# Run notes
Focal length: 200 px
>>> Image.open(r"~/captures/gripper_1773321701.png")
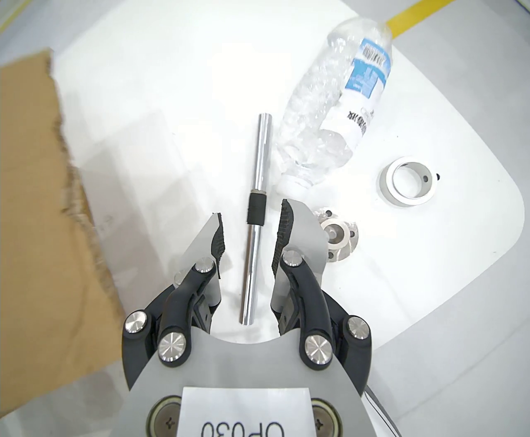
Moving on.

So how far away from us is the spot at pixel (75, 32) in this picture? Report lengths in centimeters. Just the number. 118.0
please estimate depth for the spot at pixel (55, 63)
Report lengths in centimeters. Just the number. 115.5
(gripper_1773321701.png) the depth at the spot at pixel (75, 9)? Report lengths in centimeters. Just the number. 122.2
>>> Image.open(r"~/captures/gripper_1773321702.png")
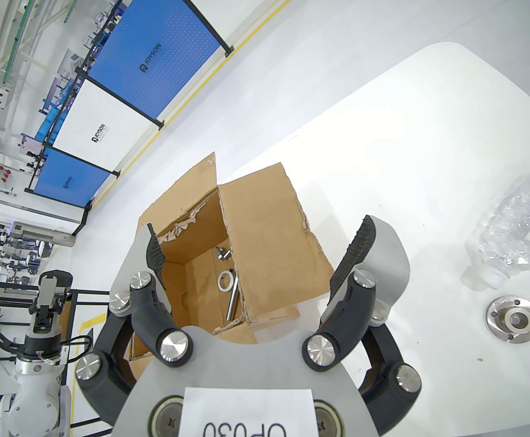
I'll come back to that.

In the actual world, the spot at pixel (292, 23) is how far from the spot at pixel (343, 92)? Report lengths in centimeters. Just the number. 123.8
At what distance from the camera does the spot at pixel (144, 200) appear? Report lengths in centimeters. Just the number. 241.8
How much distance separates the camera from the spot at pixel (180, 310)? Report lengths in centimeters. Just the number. 50.3
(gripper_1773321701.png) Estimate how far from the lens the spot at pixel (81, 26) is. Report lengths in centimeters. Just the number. 118.1
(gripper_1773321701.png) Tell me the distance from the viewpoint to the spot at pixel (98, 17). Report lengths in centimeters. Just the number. 116.4
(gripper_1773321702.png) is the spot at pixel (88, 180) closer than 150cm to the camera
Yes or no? No
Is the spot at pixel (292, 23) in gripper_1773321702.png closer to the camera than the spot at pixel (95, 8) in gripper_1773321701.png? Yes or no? No
